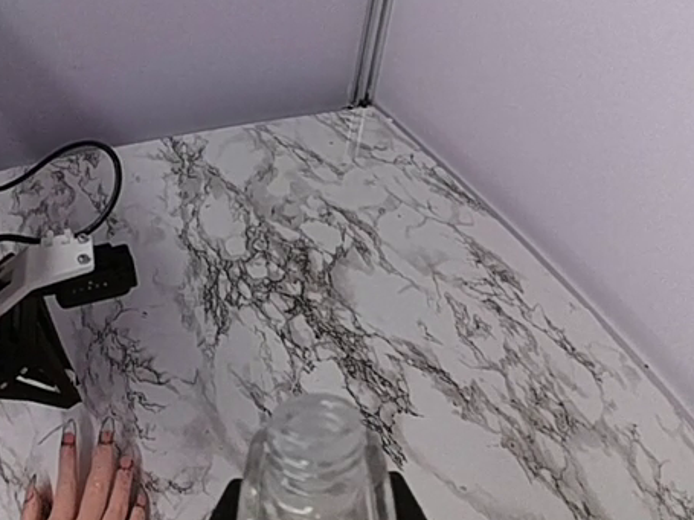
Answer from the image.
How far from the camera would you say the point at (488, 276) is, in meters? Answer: 0.608 meters
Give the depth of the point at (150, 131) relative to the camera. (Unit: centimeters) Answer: 75.3 centimeters
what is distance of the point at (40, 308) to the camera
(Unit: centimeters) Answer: 31.8 centimeters
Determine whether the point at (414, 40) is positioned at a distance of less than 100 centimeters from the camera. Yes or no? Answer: yes
